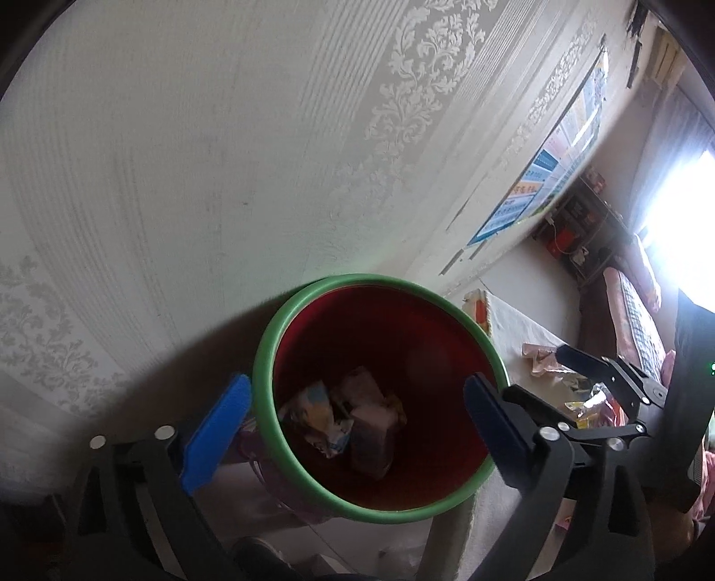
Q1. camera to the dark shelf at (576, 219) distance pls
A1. 178.1 centimeters

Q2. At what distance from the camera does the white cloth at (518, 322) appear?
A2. 39.6 centimeters

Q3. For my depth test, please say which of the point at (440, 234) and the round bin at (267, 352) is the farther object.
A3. the point at (440, 234)

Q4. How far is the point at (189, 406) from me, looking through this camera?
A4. 28.1 centimeters

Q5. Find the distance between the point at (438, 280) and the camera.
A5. 66.9 centimeters

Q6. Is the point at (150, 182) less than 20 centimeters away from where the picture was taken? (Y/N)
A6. Y

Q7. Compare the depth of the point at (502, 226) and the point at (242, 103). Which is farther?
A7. the point at (502, 226)

